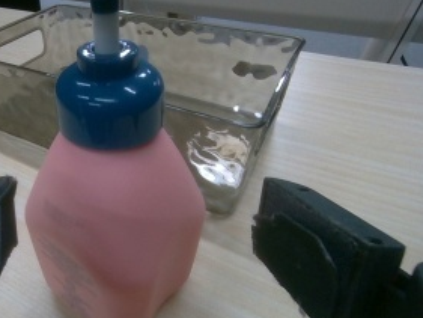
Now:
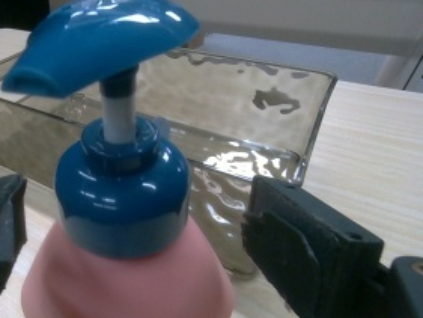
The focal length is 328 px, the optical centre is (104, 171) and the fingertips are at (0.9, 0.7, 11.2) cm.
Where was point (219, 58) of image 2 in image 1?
[200, 26]
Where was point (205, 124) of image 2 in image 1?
[188, 91]
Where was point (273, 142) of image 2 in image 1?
[249, 106]
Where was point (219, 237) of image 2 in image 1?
[198, 179]
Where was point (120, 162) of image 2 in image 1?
[108, 69]
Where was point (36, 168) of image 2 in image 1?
[33, 130]
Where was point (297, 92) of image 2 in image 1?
[271, 58]
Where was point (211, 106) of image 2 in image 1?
[193, 74]
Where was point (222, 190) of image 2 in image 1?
[199, 135]
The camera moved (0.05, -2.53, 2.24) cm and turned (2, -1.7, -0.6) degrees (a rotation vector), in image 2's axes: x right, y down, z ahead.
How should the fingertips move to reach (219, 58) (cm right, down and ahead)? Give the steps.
Same point in image 1: (200, 26)
Lens distortion: small
Without the rotation = (200, 26) rotated by (-2, 1.7, 0.6) degrees = (211, 39)
Parallax in y = 39 - 58 = -19 px
Pixels from centre = 39 - 171 = -132 px
Depth = (focal length * move down - pixels from centre * move ahead) / parallax = (328 * (-2.53) - (-132) * 2.24) / (-19) = (-829.84 - (-295.68)) / (-19) = -534.16 / (-19) = 28.1 cm
Right of the camera = (x - centre x) * depth / focal length = (219 - 104) * 28.1 / 328 = 9.9 cm
Down from the camera = (y - centre y) * depth / focal length = (58 - 171) * 28.1 / 328 = -9.7 cm
Offset = (right, down, depth) - fingertips = (9.9, -9.7, 28.1) - (0.9, 0.7, 11.2) = (9.0, -10.4, 16.9) cm
Is that point where the fingertips would close? no
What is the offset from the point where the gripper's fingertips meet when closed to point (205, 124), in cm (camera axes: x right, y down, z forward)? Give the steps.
Same point in image 1: (188, 91)
Lens distortion: small
Without the rotation = (188, 91) rotated by (-2, 1.7, 0.6) degrees = (199, 103)
Parallax in y = 103 - 124 = -21 px
Pixels from centre = 103 - 171 = -68 px
Depth = (focal length * move down - pixels from centre * move ahead) / parallax = (328 * (-2.53) - (-68) * 2.24) / (-21) = (-829.84 - (-152.32)) / (-21) = -677.52 / (-21) = 32.3 cm
Right of the camera = (x - centre x) * depth / focal length = (205 - 104) * 32.3 / 328 = 9.9 cm
Down from the camera = (y - centre y) * depth / focal length = (124 - 171) * 32.3 / 328 = -4.6 cm
Offset = (right, down, depth) - fingertips = (9.9, -4.6, 32.3) - (0.9, 0.7, 11.2) = (9.0, -5.3, 21.1) cm
Is that point where the fingertips would close? no
